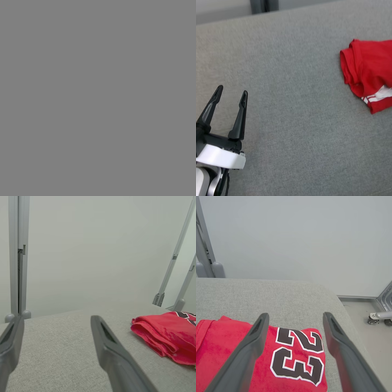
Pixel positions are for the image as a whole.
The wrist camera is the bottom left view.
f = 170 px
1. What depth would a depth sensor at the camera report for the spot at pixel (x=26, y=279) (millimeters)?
617 mm
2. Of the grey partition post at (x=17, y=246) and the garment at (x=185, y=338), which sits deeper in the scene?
the grey partition post
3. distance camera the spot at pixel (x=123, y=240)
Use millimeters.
884 mm
